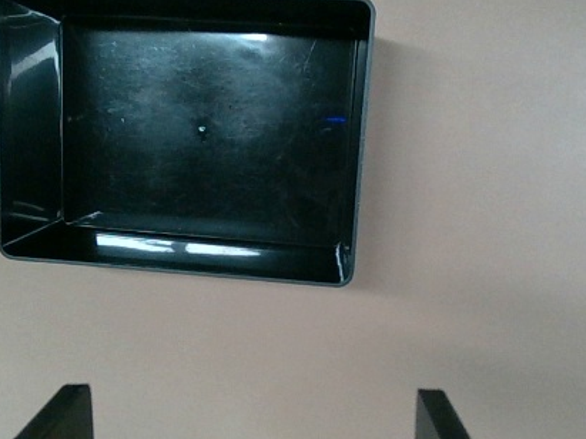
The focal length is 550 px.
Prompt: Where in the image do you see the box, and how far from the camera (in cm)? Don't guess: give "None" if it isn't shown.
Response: x=30, y=114, 54.3 cm

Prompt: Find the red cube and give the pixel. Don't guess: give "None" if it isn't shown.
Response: None

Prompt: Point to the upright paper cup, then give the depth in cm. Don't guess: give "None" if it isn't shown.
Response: None

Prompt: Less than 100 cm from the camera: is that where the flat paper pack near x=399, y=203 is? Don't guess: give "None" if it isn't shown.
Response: None

